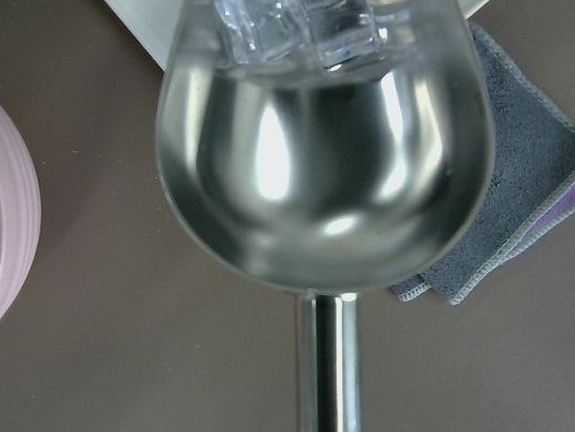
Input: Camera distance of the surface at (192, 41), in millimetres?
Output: approximately 182 millimetres
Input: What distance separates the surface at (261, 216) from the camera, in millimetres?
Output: approximately 164 millimetres
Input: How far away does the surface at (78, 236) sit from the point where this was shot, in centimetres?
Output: approximately 32 centimetres
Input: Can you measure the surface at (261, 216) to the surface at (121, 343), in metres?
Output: approximately 0.21 metres
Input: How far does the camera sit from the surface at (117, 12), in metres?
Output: approximately 0.30 metres
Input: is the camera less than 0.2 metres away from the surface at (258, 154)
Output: yes
